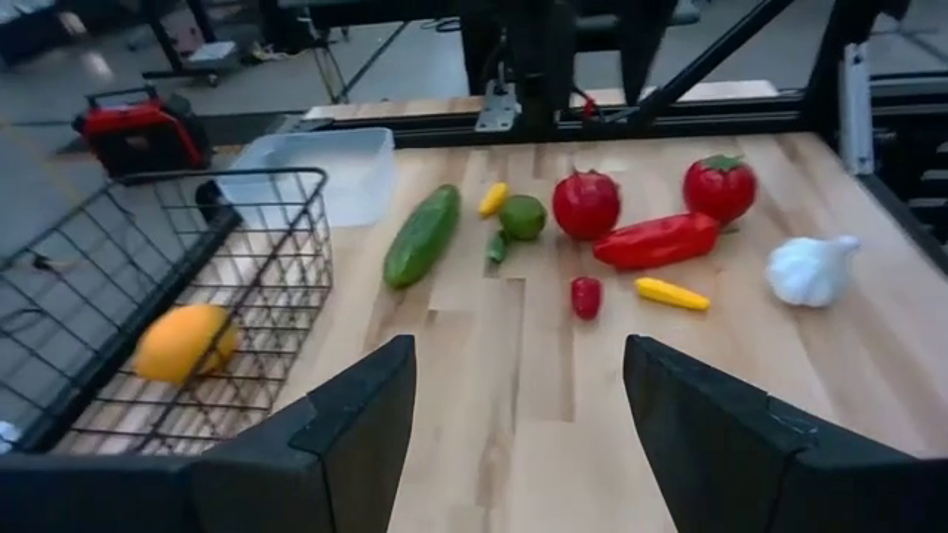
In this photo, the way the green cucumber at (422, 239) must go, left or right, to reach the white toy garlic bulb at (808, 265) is right.
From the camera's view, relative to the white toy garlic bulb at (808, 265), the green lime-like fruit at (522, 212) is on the left.
